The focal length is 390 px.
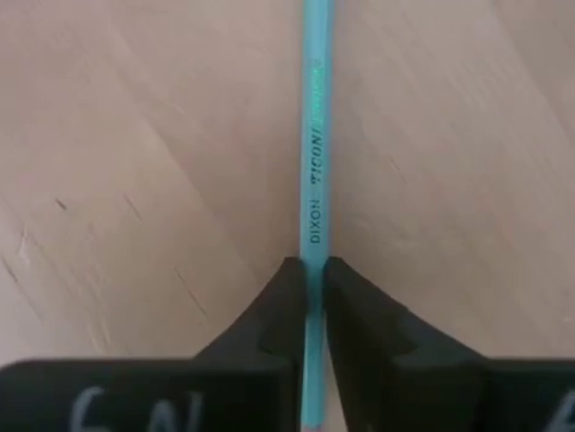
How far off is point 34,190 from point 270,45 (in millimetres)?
67

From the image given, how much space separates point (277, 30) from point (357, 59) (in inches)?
0.78

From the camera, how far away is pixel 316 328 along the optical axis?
9.4cm

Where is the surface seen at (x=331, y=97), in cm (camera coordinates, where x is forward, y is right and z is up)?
(9.1, 1.0, 2.8)

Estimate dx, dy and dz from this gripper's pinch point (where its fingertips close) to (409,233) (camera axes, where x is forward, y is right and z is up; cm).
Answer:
(-1.4, 2.1, 1.3)

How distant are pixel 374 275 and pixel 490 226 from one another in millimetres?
31

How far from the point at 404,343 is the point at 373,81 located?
0.060 metres

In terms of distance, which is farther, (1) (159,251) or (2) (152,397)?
(1) (159,251)

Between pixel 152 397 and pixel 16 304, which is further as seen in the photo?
pixel 16 304

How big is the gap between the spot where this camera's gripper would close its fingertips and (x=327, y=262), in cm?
1.7

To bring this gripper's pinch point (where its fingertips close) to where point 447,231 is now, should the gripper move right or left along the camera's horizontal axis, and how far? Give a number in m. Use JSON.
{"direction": "right", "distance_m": 0.030}

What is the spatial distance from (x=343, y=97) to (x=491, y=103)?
3.5 centimetres

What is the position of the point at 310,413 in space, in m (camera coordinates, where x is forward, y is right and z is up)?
(0.098, 0.006, -0.050)

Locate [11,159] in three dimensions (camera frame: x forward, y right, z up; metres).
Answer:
(0.092, -0.067, 0.014)

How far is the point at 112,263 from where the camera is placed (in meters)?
0.096

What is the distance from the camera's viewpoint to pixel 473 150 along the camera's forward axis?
9.3 centimetres

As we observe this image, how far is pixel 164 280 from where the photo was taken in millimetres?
96

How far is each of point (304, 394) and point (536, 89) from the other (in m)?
0.092

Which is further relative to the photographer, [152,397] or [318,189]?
[318,189]

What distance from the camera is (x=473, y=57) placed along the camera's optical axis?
90 millimetres

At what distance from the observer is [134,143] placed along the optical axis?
0.092 m

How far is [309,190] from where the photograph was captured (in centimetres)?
9.4

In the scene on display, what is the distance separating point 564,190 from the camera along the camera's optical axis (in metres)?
0.094

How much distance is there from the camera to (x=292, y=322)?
67 millimetres
